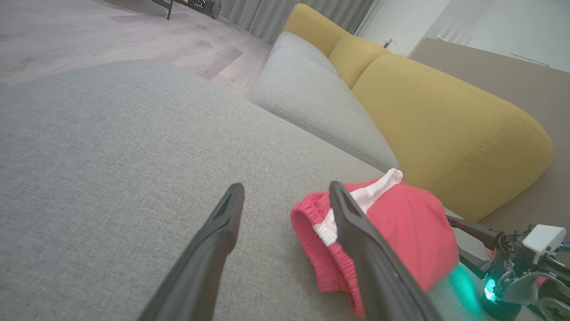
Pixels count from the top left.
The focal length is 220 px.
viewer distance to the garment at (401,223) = 0.27 m
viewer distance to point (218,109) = 0.34 m
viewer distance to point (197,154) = 0.24 m
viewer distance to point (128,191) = 0.17 m
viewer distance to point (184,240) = 0.17 m
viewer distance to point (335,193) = 0.10 m
